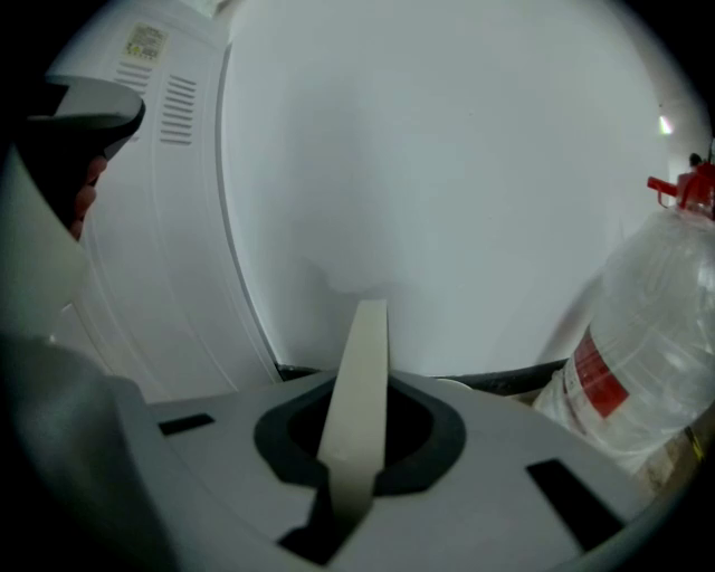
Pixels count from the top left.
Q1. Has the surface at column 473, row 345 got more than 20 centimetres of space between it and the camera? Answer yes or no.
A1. Yes

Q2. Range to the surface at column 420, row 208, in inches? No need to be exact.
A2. Roughly 7 inches

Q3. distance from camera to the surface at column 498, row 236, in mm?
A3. Roughly 173 millimetres

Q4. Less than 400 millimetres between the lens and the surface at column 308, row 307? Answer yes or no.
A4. Yes

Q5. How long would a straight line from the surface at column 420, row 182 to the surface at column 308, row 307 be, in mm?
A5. Roughly 236 millimetres

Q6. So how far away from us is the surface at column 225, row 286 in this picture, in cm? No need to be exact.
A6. Roughly 23 centimetres

